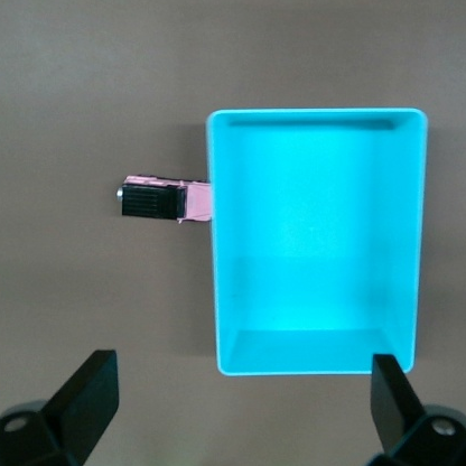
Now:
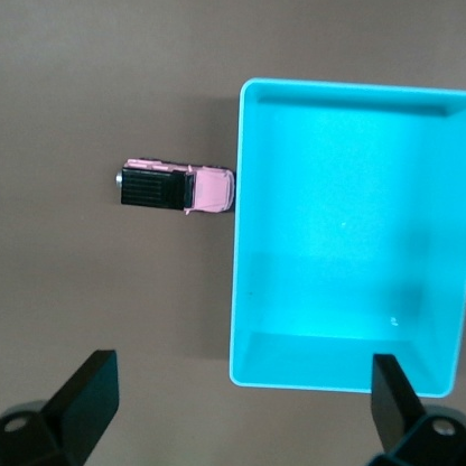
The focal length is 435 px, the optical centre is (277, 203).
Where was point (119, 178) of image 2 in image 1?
[119, 193]
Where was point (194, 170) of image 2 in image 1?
[185, 185]
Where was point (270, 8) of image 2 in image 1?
[247, 43]
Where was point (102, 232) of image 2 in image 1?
[105, 242]
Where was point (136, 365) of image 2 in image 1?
[138, 362]
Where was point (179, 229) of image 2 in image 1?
[174, 237]
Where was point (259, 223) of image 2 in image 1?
[244, 229]
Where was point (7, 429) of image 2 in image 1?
on the gripper
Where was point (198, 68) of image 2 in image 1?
[187, 96]
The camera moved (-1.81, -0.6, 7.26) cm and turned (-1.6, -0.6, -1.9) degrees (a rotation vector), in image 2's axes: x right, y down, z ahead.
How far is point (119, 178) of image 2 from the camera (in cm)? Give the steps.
Same point in image 1: (119, 193)
Lens distortion: small
With the camera's turn undone = (119, 193) rotated by (1.6, 0.6, 1.9) degrees = (125, 176)
Parallax in x = 125 − 119 = 6 px, too small to triangulate
Depth by eye ≈ 48.9 cm
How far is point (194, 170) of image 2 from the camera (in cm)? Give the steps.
Same point in image 1: (185, 185)
Lens distortion: small
With the camera's turn undone = (185, 185) rotated by (1.6, 0.6, 1.9) degrees = (190, 170)
Parallax in x = 190 − 194 = -4 px, too small to triangulate
Depth by eye ≈ 49.2 cm
